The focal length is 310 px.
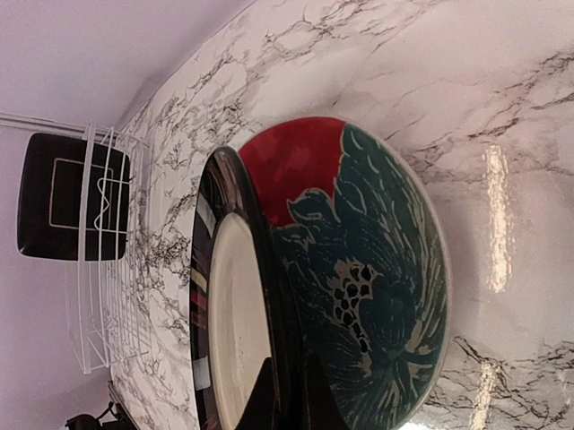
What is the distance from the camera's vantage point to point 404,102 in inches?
6.79

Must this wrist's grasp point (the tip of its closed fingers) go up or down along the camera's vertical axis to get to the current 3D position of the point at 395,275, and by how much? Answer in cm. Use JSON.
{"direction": "up", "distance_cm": 2.1}

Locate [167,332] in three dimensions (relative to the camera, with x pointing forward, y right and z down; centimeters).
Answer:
(39.4, -15.7, 16.9)

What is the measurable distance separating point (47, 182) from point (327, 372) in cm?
43.9

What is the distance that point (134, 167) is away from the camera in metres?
0.570

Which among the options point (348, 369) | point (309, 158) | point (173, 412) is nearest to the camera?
point (348, 369)

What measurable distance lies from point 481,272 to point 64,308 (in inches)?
35.76

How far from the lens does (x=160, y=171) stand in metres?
0.453

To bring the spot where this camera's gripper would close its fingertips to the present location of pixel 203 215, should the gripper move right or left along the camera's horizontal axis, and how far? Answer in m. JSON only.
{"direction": "left", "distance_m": 0.056}

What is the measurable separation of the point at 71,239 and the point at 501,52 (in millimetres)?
520

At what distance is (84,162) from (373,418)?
1.590 ft

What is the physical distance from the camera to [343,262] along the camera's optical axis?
0.168 m

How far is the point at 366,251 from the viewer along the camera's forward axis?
0.516ft

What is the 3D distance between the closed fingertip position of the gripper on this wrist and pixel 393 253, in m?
0.079

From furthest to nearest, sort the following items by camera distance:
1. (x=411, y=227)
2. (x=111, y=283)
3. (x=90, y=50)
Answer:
(x=111, y=283) > (x=90, y=50) > (x=411, y=227)

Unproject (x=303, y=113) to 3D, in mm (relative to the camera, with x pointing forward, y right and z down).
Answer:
(235, 19, -78)

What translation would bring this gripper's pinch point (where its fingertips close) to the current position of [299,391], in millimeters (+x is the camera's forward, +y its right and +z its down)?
(-22, 4, -5)

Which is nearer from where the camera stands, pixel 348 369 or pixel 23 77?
pixel 348 369

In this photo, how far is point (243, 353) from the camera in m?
0.200

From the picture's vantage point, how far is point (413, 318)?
0.417ft

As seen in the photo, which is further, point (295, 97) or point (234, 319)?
point (295, 97)

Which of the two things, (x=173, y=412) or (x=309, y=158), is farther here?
(x=173, y=412)

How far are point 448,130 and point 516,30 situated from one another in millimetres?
77

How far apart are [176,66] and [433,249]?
0.497 metres

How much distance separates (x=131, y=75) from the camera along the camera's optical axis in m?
0.507

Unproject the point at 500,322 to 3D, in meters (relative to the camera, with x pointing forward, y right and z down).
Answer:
(0.121, 0.111, 0.055)

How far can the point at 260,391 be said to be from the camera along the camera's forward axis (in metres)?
0.072
